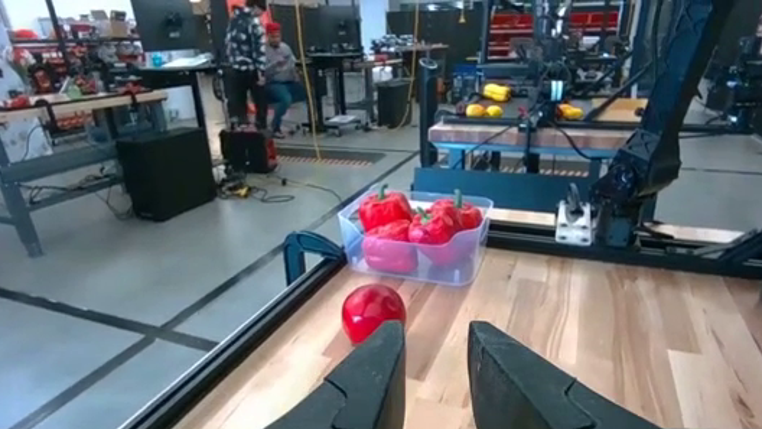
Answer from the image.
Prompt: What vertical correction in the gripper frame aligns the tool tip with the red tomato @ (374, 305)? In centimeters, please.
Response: 14.7cm down

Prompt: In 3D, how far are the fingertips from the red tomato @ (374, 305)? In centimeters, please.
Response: 36.9cm

